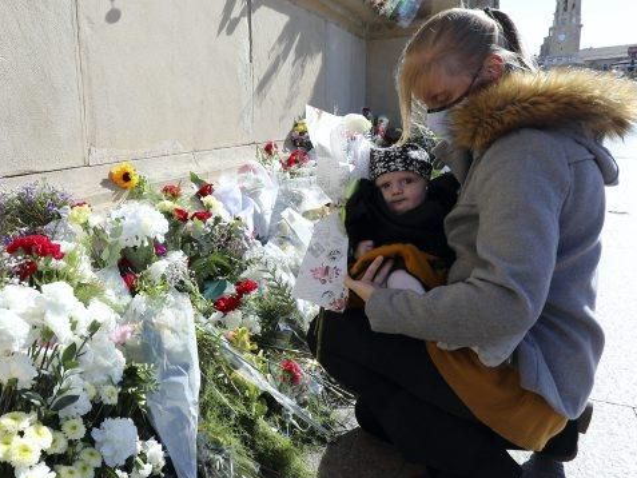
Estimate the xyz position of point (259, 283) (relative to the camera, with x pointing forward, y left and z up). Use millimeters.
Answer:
(2783, 284, -211)

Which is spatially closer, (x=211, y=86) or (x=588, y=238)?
(x=588, y=238)

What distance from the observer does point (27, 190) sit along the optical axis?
240 cm

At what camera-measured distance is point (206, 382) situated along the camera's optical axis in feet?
6.77

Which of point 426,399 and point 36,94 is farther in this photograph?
point 36,94

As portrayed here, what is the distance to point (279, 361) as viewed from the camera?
98.8 inches

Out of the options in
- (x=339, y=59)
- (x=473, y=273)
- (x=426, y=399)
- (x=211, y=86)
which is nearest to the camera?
(x=473, y=273)

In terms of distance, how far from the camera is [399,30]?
8.07 m

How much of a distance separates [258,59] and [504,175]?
12.2ft

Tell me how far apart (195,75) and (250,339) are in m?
2.14

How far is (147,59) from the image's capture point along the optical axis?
3.37 meters

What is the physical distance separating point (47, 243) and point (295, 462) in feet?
3.69

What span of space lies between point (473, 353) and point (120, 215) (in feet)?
4.83

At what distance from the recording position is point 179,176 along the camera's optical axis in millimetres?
3588

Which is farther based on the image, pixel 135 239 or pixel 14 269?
pixel 135 239

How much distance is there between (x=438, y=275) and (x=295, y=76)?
13.7ft

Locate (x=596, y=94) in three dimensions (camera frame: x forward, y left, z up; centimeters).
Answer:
(165, -72, 38)

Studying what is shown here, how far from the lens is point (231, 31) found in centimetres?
440

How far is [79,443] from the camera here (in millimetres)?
1567

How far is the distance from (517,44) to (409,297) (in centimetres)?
84

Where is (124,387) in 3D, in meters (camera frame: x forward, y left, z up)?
(1.78, 0.60, -0.46)

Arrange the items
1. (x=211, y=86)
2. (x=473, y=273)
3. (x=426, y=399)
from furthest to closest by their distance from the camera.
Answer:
1. (x=211, y=86)
2. (x=426, y=399)
3. (x=473, y=273)

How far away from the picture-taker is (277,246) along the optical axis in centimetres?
315
